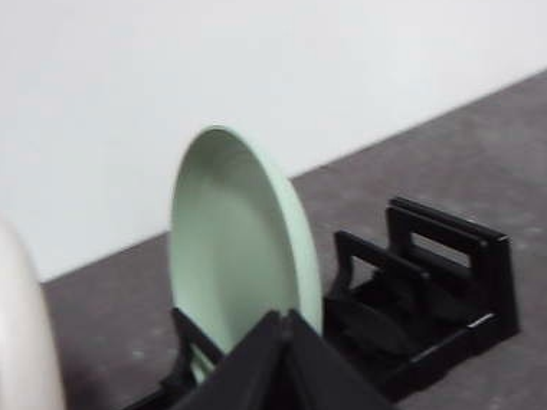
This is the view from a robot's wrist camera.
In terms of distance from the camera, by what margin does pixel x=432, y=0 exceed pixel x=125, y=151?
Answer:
13.7 centimetres
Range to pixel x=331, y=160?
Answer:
88.7 centimetres
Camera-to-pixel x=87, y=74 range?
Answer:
71.1 centimetres
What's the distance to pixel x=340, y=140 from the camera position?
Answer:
88.3 centimetres
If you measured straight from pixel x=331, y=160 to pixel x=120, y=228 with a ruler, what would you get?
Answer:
29.8 centimetres
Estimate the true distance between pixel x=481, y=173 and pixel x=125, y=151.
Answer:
40.5 centimetres
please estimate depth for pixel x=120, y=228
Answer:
76.9 centimetres
